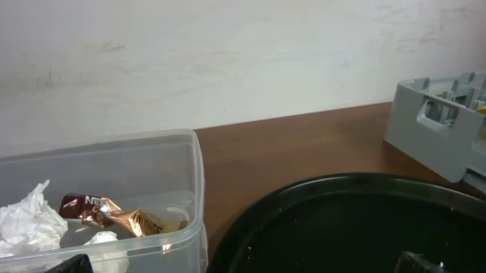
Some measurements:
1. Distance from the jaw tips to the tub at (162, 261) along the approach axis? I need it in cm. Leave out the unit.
9.4
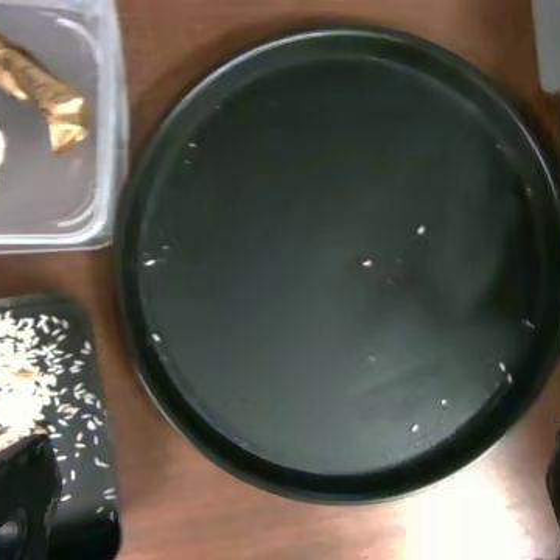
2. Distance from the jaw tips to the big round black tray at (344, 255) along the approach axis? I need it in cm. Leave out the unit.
29.8
